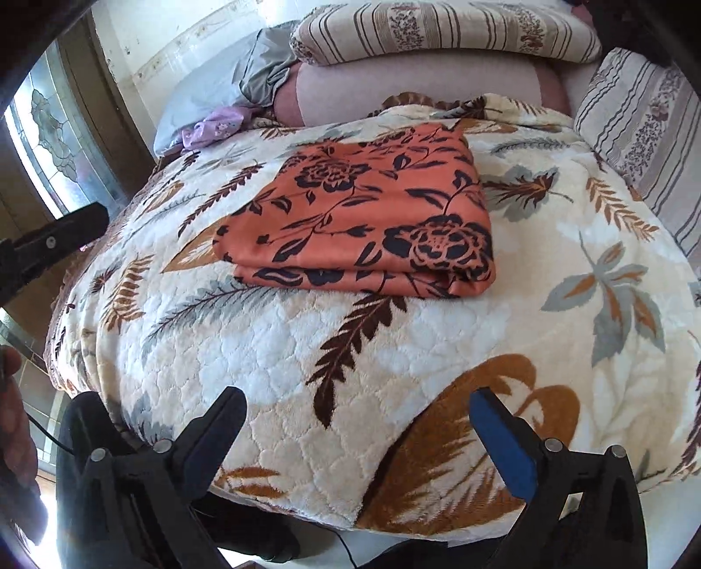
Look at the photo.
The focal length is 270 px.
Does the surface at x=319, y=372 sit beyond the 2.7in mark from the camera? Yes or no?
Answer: yes
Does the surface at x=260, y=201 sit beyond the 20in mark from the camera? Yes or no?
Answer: no
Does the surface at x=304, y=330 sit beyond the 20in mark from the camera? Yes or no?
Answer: no
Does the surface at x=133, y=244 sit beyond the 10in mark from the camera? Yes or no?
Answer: yes
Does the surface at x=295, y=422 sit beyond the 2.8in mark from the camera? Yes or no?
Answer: yes
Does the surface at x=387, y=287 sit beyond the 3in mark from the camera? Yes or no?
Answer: yes
